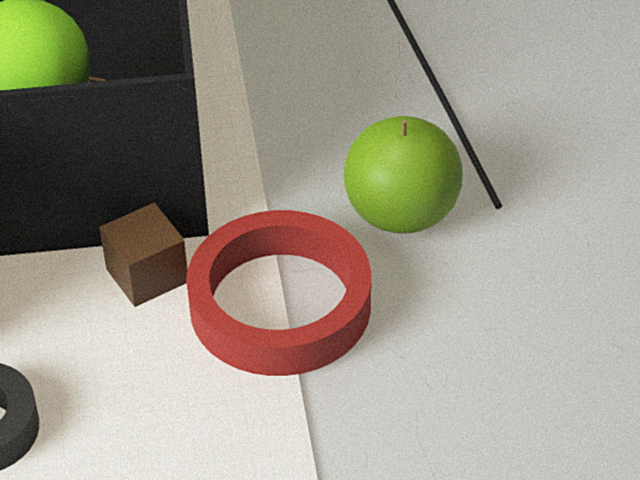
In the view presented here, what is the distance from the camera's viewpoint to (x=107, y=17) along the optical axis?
44.77 inches

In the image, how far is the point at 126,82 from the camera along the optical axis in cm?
91.7

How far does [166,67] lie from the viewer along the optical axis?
1102mm

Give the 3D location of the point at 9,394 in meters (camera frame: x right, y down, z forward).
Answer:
(-0.160, 0.080, 0.905)

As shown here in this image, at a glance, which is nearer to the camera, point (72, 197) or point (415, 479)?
point (415, 479)

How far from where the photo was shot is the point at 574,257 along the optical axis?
0.99m

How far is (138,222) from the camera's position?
96.6cm

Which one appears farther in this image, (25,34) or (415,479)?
(25,34)

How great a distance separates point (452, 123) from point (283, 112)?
104 millimetres

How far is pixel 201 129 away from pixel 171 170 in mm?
107

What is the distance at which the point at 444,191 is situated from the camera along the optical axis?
97.3 centimetres

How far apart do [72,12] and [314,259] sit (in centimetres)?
27.0

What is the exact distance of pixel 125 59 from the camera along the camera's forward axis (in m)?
1.11

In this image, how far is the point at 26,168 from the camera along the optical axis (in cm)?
95.1

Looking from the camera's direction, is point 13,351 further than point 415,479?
Yes

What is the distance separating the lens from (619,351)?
945mm

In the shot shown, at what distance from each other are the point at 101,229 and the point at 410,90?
0.23 metres

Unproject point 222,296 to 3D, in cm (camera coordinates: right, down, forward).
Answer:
(-5.4, 3.1, 97.4)

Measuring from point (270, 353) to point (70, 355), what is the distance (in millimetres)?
112

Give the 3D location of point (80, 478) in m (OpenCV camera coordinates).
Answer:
(-0.122, 0.121, 0.891)

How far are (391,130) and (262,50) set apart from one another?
0.567ft
